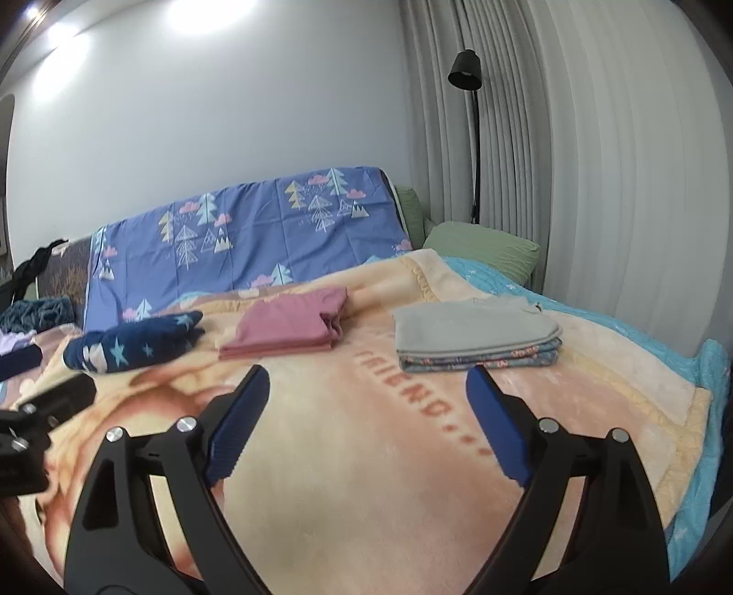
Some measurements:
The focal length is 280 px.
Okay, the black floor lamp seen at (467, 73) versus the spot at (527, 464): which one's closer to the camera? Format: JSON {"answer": "spot at (527, 464)"}
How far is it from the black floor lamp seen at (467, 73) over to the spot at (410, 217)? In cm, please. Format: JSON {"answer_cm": 74.8}
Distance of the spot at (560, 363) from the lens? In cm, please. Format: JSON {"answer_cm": 29.0}
